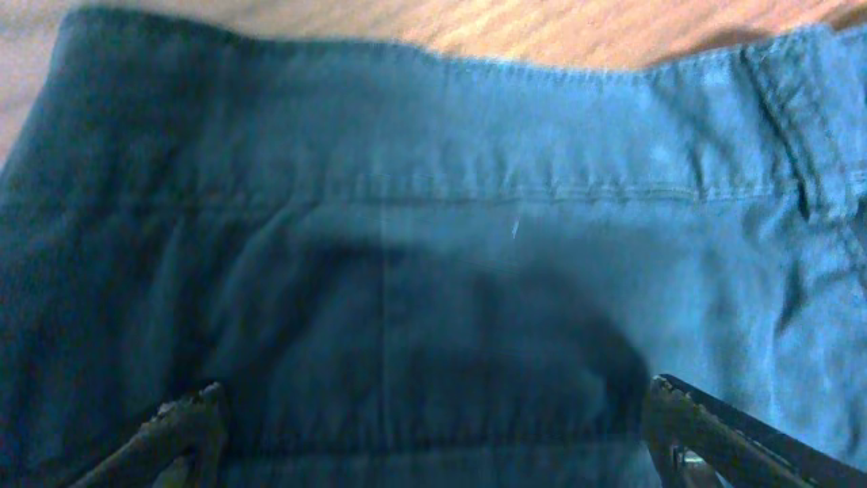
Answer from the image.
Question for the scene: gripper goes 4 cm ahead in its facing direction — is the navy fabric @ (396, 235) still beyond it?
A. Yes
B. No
B.
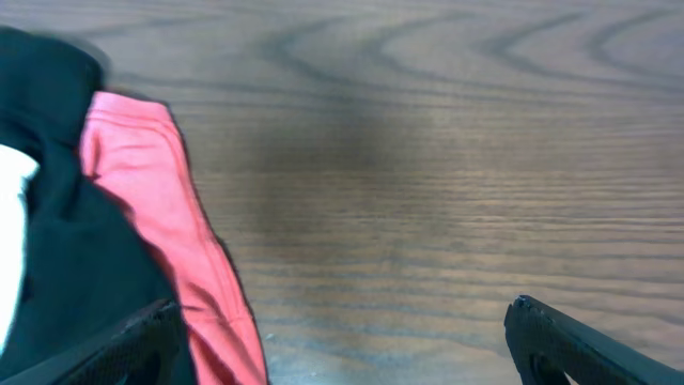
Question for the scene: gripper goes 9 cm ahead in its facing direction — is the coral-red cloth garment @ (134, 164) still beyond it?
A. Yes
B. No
A.
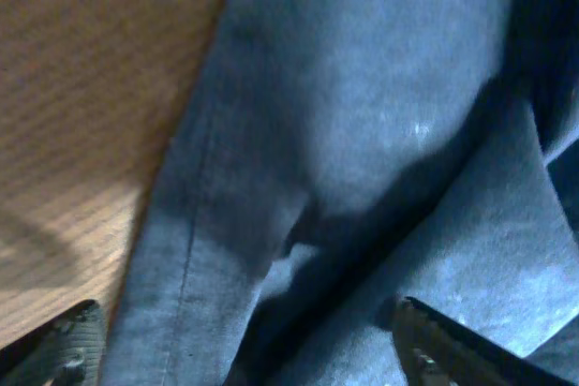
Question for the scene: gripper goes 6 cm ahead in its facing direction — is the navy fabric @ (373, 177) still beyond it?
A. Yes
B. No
B.
